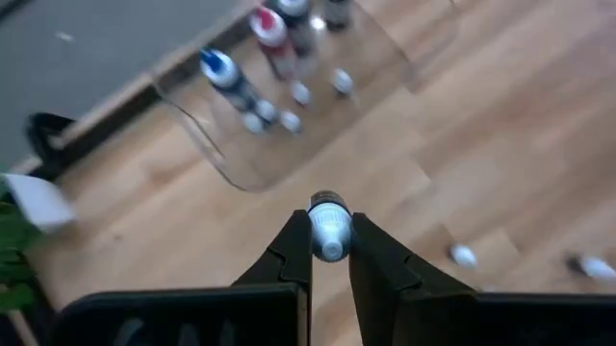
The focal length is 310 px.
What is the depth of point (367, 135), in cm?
37.1
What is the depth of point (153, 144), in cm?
39.2
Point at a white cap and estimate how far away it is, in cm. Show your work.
Location: (266, 110)
Edge pixels: (256, 104), (276, 116)
Size in pixels = √((276 − 256)² + (116 − 104)²) = 23 px
Real size ≈ 2.6 cm
Depth = focal length × real size ÷ size in pixels = 310 × 2.6 ÷ 23 = 35.0 cm
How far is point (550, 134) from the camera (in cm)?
35.4
